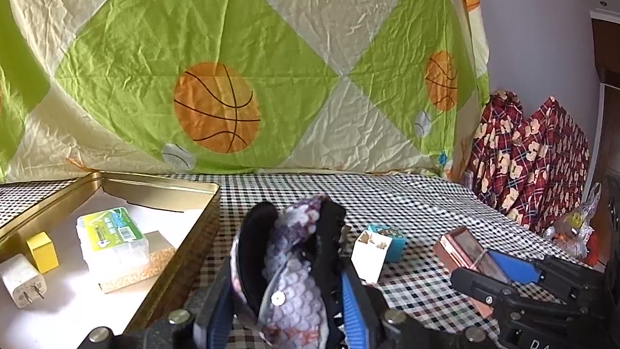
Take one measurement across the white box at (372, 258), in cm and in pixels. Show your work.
True size ≈ 3.2 cm
Edges: (352, 251), (384, 262)
Size in the image = √((384 - 352)² + (262 - 251)²) = 34 px
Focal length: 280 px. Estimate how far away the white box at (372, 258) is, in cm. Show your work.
Distance = focal length · true size / size in the image = 280 · 3.2 / 34 = 26.4 cm
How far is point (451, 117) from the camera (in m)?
0.61
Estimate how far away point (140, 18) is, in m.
0.33
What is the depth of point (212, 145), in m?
0.47
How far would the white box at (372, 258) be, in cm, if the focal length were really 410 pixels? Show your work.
Distance = focal length · true size / size in the image = 410 · 3.2 / 34 = 38.6 cm
